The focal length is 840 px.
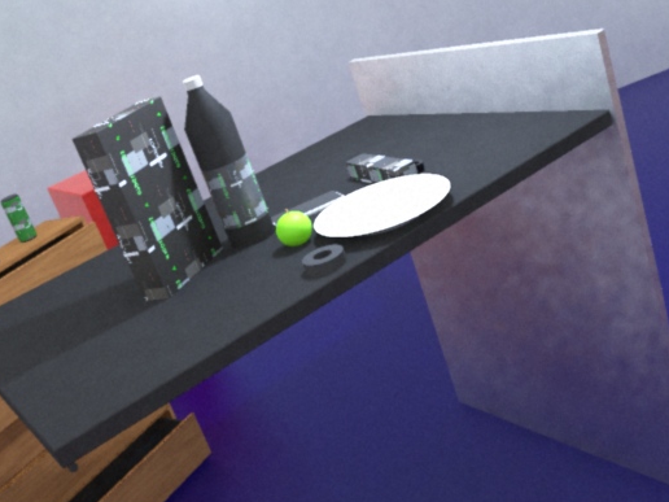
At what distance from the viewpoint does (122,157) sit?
4.441ft

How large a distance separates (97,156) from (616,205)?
0.982 m

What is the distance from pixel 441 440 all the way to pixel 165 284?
1194 mm

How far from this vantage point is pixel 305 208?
5.236ft

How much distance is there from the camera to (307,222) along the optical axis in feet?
4.679

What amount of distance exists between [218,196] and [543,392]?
106.9cm

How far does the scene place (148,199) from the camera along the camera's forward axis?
1397 mm

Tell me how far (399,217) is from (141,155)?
1.449ft

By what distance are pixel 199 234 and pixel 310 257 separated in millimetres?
280

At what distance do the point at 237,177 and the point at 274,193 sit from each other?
12.14 inches

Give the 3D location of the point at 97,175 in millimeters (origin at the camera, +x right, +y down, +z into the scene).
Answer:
(-383, -122, 1349)

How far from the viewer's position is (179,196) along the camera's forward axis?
4.820 feet

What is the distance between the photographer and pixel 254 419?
276.7 cm

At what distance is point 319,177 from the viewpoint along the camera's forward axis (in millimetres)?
1791

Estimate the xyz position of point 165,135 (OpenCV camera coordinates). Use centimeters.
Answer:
(-29.4, -20.1, 145.5)

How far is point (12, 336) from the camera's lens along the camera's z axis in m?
1.500

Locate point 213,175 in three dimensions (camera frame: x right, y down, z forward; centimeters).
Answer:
(-21.4, -13.3, 147.9)

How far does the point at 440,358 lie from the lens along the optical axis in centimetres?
274.3
